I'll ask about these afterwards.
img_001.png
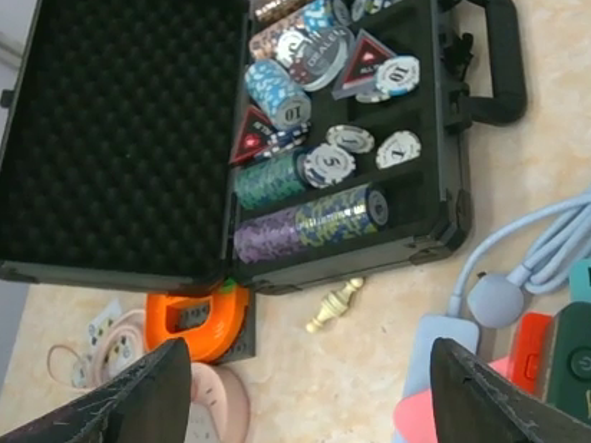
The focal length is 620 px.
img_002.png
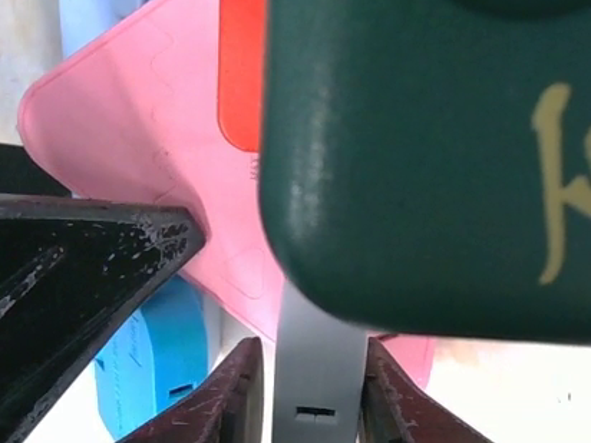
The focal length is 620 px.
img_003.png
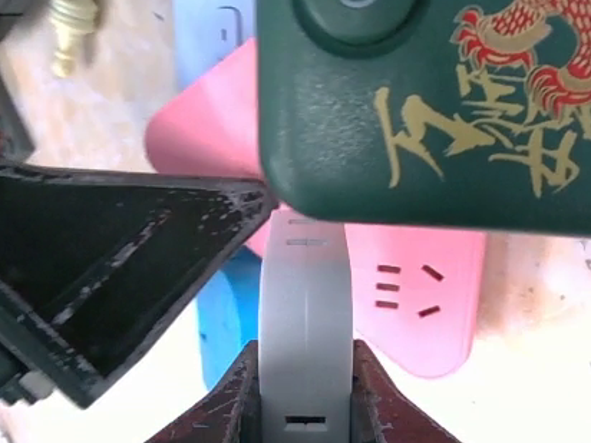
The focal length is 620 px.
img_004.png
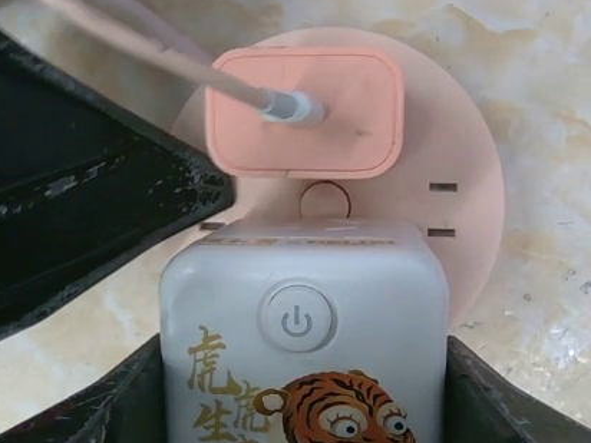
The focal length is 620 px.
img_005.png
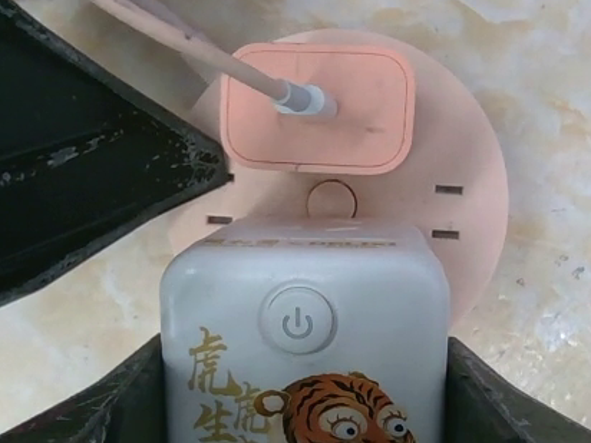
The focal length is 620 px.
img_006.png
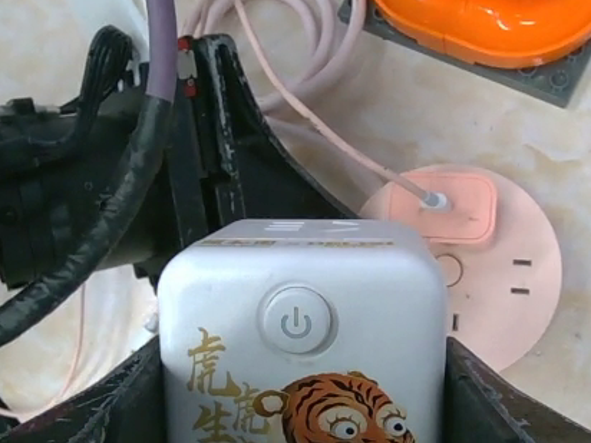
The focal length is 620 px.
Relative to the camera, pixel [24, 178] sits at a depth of 19.6 cm.
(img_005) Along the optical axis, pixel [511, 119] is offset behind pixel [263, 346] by 8.5 cm.
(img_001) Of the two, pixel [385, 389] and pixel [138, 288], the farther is pixel [138, 288].
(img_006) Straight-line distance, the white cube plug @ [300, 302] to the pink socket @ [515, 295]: 18.5 cm.
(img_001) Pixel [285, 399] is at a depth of 53.6 cm.
